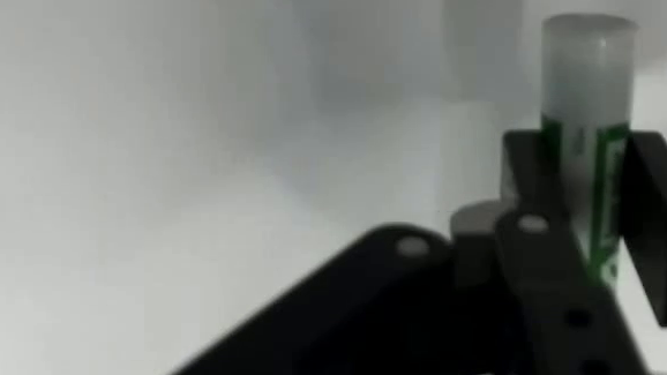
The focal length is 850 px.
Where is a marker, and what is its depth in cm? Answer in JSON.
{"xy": [587, 38], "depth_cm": 15.4}
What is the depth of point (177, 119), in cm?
21.1
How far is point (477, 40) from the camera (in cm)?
20.6
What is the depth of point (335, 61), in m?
0.21
